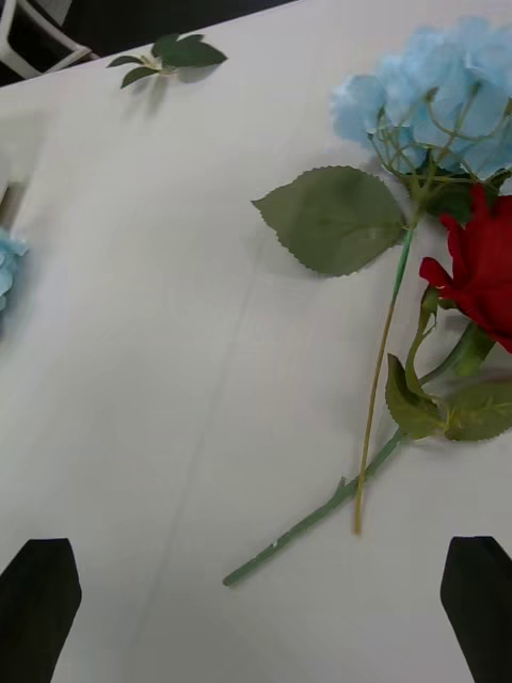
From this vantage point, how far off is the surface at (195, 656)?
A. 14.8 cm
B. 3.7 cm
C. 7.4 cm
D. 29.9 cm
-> D
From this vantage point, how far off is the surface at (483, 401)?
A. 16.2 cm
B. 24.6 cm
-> B
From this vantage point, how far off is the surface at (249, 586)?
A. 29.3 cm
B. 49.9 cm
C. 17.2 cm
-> A
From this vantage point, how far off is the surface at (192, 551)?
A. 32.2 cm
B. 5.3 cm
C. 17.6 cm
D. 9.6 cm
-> A
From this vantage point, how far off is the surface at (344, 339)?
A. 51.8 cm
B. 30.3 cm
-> B
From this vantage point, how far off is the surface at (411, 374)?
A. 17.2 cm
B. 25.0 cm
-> B
